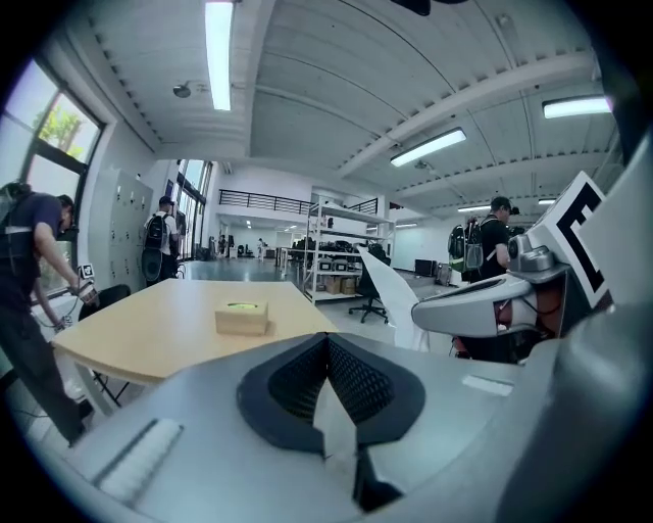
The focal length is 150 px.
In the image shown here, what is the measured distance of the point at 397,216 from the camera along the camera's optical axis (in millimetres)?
5565

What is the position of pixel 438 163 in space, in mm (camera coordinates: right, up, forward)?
(2038, 1764, 2202)

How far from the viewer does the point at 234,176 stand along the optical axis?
4046 millimetres

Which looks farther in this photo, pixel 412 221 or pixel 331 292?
pixel 412 221

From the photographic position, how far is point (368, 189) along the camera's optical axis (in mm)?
3480

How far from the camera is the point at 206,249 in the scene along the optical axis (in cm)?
430.2

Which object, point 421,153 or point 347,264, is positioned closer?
point 421,153

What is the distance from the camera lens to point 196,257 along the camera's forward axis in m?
4.327

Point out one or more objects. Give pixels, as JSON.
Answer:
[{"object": "tissue", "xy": [393, 297]}]

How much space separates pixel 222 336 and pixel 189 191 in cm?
542.7

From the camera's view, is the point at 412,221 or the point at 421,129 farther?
the point at 412,221

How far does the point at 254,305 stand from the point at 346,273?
2.423 meters

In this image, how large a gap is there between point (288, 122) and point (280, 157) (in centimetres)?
90.7

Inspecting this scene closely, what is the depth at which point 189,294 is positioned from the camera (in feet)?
2.157

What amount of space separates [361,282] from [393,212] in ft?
14.129

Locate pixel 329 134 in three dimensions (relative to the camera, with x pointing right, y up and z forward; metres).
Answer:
(0.028, 1.904, 1.961)

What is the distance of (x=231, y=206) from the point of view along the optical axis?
417.6cm

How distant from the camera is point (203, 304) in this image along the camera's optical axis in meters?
0.584
